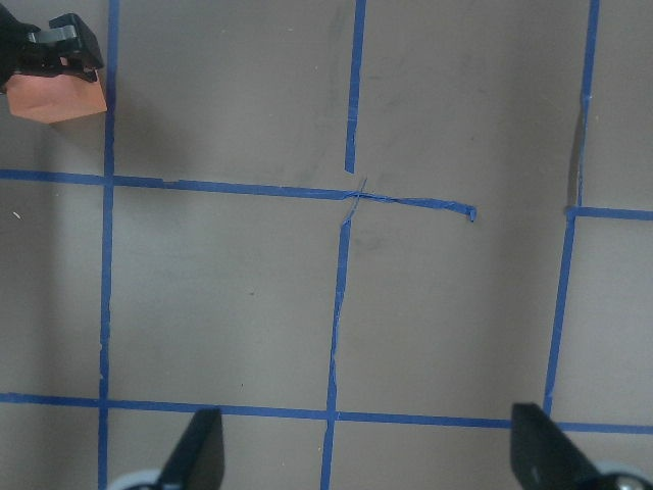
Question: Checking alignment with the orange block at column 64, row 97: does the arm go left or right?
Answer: left

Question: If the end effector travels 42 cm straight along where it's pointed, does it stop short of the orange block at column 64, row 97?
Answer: nope

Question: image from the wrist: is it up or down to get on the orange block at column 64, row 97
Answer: up

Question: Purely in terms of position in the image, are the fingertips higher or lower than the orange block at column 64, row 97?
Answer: lower

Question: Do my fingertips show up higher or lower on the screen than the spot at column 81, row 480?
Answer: higher

